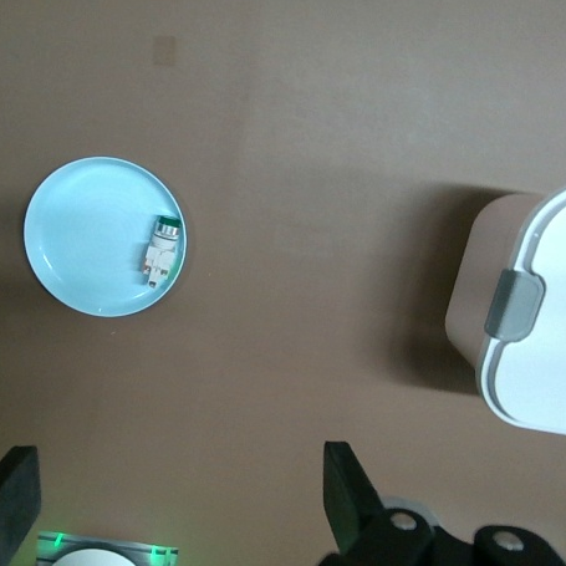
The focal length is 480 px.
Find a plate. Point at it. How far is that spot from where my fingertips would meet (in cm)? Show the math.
Where the fingertips would meet: at (184, 454), depth ≈ 16.4 cm
Plate: at (81, 238), depth ≈ 56.3 cm
Ahead = object depth − fingertip depth = 56.3 − 16.4 = 39.9 cm
Right of the fingertips ≈ -14.5 cm
Down from the fingertips ≈ -10.2 cm
Straight-line distance = √(ahead² + right² + down²) = √(39.9² + (-14.5)² + (-10.2)²) = 43.7 cm
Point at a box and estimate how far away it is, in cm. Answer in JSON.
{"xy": [557, 317], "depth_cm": 43.2}
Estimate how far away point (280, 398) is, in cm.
61.8
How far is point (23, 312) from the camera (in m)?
0.589
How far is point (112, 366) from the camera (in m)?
0.607
